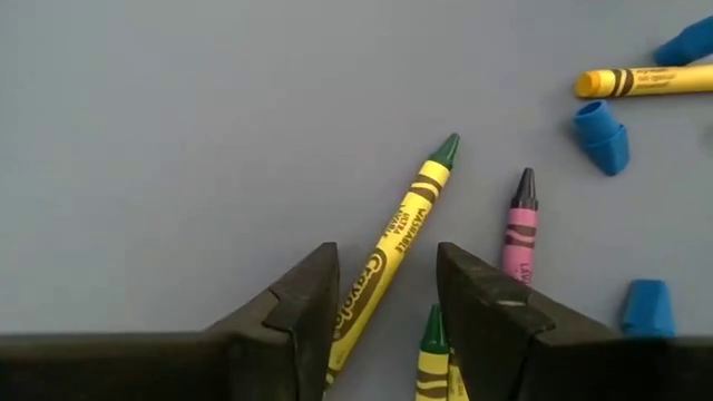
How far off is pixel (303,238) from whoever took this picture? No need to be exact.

4 in.

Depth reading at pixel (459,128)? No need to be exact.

5 in.

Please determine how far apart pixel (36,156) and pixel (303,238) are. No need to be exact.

3 in.

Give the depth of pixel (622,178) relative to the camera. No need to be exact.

5 in.

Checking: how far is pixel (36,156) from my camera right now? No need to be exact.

4 in.

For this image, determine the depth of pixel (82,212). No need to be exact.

4 in.

